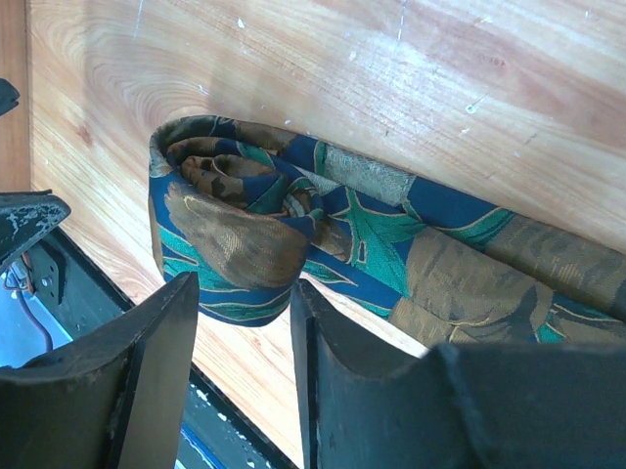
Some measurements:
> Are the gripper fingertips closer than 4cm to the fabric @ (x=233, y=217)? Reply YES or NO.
YES
